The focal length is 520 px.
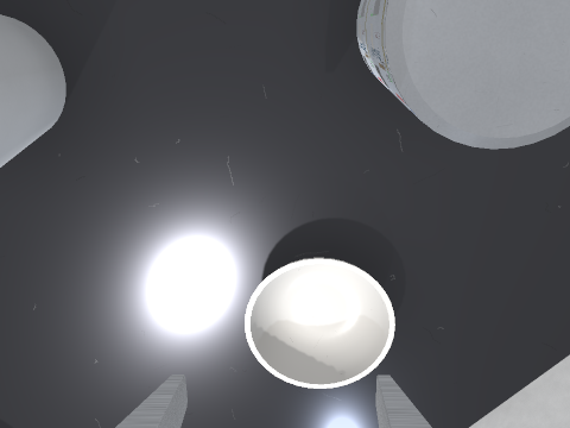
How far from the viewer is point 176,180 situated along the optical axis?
27.9 centimetres

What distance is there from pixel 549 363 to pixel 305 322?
149 millimetres

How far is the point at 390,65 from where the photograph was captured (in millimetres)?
139

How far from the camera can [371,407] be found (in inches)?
12.71

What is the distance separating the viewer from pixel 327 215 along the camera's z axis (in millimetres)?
281

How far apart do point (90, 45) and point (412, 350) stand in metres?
0.242

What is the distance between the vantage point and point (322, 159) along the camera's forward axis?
0.270 metres

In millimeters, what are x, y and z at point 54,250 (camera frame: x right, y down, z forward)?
(-130, 20, 298)

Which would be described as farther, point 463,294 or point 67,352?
point 67,352

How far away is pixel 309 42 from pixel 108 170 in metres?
0.125

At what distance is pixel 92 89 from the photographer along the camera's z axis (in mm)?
266

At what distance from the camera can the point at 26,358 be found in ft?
1.068

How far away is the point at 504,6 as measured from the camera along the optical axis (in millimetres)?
128

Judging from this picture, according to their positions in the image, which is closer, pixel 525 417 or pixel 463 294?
pixel 463 294

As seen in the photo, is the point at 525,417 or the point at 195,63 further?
the point at 525,417

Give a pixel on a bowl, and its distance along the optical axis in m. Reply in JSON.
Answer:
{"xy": [320, 323], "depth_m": 0.300}

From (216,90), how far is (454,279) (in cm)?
16.6

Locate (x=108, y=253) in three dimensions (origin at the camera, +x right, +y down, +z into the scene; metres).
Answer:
(-0.099, 0.022, 0.297)

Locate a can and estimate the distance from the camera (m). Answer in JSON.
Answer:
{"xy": [496, 62], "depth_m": 0.133}
